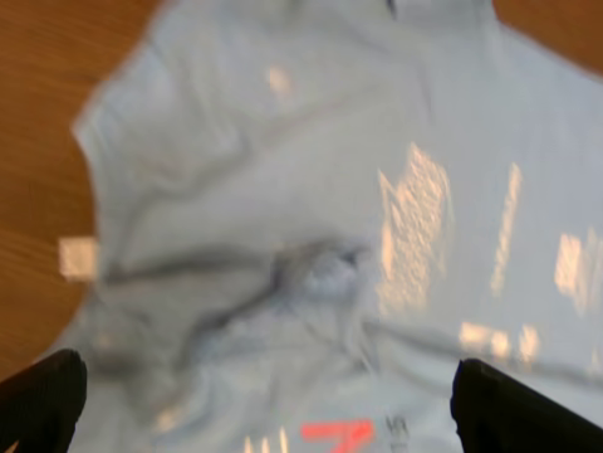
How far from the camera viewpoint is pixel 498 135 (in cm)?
33.0

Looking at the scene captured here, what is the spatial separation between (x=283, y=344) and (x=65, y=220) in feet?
0.593

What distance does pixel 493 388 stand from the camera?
0.269 ft

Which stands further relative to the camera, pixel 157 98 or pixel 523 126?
pixel 523 126

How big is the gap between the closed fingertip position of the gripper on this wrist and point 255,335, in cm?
21.3

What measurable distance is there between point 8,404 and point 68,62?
0.281 meters

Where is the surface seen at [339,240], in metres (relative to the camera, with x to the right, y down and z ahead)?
(0.028, 0.011, 0.310)

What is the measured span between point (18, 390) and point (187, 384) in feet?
0.805

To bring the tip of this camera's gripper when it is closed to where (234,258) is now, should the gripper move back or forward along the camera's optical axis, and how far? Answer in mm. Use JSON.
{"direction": "forward", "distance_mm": 203}

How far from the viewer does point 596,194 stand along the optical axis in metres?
0.345

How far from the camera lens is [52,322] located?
0.277 m

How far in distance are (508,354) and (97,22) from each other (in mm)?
399

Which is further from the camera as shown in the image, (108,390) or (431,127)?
(431,127)

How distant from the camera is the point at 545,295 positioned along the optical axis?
1.114 ft

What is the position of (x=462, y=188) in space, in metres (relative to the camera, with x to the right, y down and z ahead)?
(0.124, -0.030, 0.326)

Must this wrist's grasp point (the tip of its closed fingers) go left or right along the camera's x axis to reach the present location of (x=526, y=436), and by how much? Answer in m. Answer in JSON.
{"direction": "right", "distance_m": 0.047}

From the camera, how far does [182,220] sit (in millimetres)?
291

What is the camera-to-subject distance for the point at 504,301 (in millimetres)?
334

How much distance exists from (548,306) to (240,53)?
311 mm

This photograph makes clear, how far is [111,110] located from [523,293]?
344mm

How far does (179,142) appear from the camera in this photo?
11.38 inches

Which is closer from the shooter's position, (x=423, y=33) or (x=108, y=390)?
(x=108, y=390)

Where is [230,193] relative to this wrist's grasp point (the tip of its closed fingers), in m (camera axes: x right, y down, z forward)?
(-0.044, -0.058, 0.201)

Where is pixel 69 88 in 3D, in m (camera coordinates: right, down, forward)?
(-0.164, -0.097, 0.276)

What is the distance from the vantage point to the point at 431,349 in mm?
324
